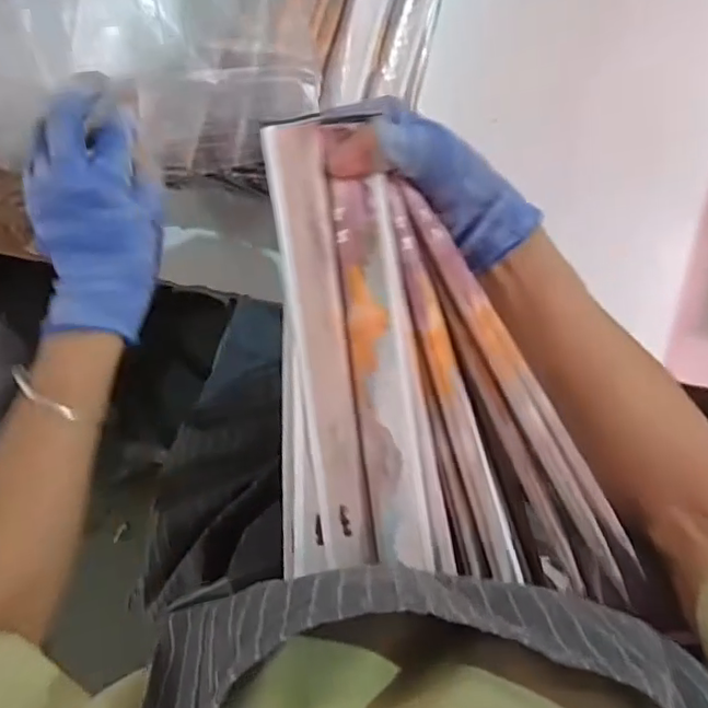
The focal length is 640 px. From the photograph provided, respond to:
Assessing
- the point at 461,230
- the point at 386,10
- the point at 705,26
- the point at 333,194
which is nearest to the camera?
the point at 333,194

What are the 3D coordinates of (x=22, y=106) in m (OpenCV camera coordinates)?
(-0.203, -0.151, 0.382)

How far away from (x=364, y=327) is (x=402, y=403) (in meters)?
0.04

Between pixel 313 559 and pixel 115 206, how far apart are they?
0.23m

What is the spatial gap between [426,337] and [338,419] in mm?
60

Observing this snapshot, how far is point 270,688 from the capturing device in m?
0.22

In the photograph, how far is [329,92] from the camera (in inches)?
17.32

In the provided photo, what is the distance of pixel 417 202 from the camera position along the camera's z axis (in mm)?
331

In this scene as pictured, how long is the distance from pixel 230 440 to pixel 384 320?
21.7 cm

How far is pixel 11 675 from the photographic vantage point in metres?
0.27

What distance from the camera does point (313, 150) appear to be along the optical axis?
321mm

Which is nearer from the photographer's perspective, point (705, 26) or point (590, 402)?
point (590, 402)

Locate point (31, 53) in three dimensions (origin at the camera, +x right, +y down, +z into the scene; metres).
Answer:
(-0.190, -0.177, 0.368)

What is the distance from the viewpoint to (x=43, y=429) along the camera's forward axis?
0.36m

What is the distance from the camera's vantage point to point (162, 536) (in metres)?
0.48

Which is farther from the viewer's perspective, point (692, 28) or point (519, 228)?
point (692, 28)

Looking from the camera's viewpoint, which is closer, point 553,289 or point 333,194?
point 333,194

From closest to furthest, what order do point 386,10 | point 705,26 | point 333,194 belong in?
point 333,194
point 386,10
point 705,26

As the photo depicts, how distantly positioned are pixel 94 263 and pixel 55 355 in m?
0.06

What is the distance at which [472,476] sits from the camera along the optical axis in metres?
0.32

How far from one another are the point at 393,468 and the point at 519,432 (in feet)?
0.24

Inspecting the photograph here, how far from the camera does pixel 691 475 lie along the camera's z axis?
33.5cm

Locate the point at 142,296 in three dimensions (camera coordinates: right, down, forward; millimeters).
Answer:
(-131, -36, 389)
